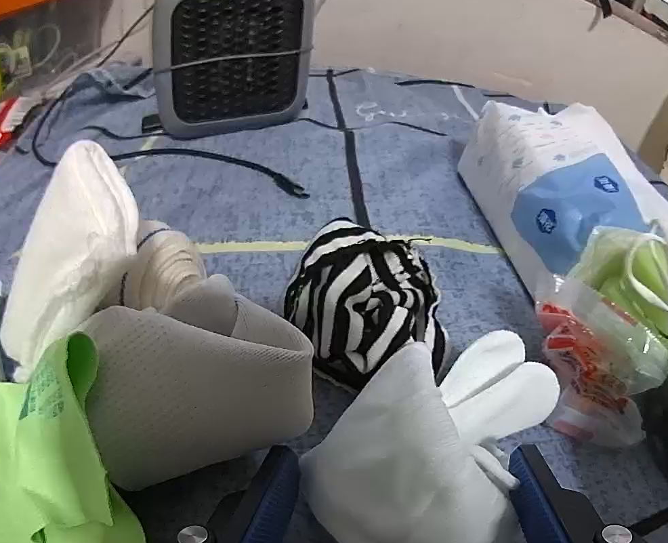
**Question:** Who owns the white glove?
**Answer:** Can't tell who owns it from the photo.

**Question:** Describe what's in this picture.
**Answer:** Gripper jaws face a white glove on a blue cloth surface, with a striped bundle, other folded fabrics, plastic packages and a grey heater-like device around it.

**Question:** What distance is the blue bedspread at 403,189 from the camera at? Use a full sentence.
**Answer:** The estimated depth of the blue bedspread at 403,189 from the camera is 259 mm.

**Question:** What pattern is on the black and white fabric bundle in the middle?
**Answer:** Striped

**Question:** Which is the closer of the two, the point at 606,356 or the point at 473,155? Use a full sentence.
**Answer:** Between the point at 606,356 and the point at 473,155, the one that comes first in depth is the point at 606,356.

